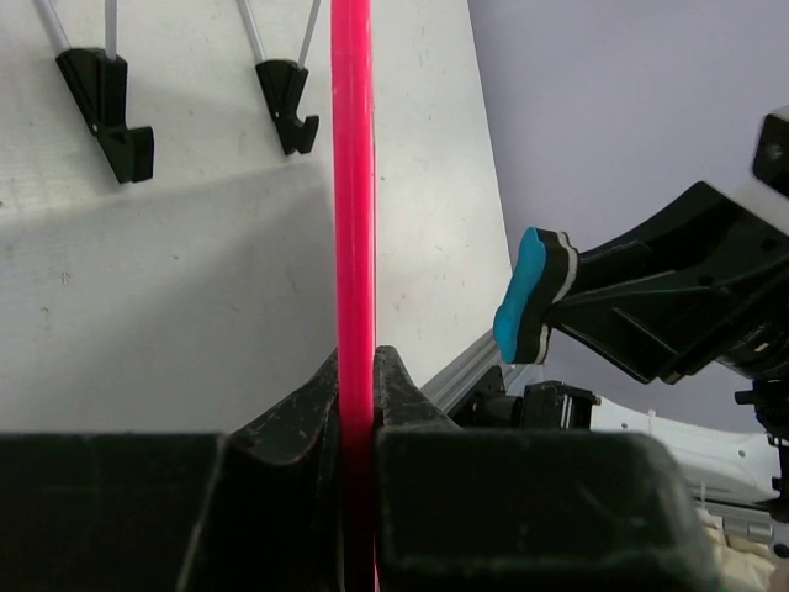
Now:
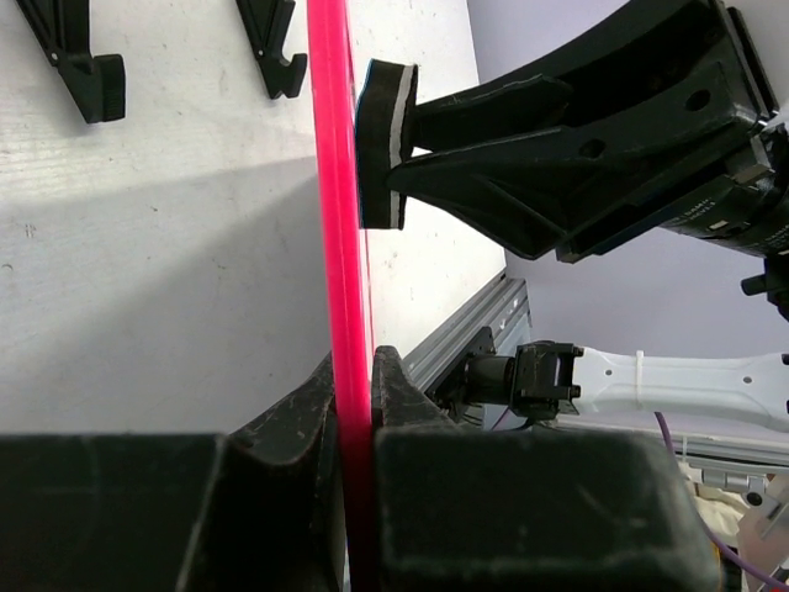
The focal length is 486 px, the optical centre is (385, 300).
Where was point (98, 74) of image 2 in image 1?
[130, 143]
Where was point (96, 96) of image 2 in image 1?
[129, 162]
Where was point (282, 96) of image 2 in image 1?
[296, 152]
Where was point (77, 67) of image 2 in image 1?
[113, 137]
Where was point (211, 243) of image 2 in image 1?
[226, 287]
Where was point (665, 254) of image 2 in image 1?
hidden
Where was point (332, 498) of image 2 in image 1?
on the gripper
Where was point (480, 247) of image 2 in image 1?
[488, 289]
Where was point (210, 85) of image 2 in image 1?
[230, 145]
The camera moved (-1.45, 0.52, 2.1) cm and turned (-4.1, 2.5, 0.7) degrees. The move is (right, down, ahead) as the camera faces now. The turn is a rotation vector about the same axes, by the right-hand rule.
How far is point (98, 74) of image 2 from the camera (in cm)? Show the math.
Match in image 1: (130, 143)
Lens distortion: small
Without the rotation = (130, 143) rotated by (4.1, -2.5, -0.7) degrees = (93, 103)
Shift in y = 103 − 74 = 29 px
Pixels from centre = 103 − 300 = -197 px
Depth = (focal length × move down − pixels from centre × move ahead) ÷ shift = (486 × 0.52 − (-197) × 2.1) ÷ 29 = (252.72 − (-413.7)) ÷ 29 = 666.42 ÷ 29 = 23.0 cm
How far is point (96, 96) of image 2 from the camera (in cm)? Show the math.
Match in image 1: (129, 162)
Lens distortion: small
Without the rotation = (129, 162) rotated by (4.1, -2.5, -0.7) degrees = (93, 123)
Shift in y = 123 − 96 = 27 px
Pixels from centre = 123 − 300 = -177 px
Depth = (focal length × move down − pixels from centre × move ahead) ÷ shift = (486 × 0.52 − (-177) × 2.1) ÷ 27 = (252.72 − (-371.7)) ÷ 27 = 624.42 ÷ 27 = 23.1 cm
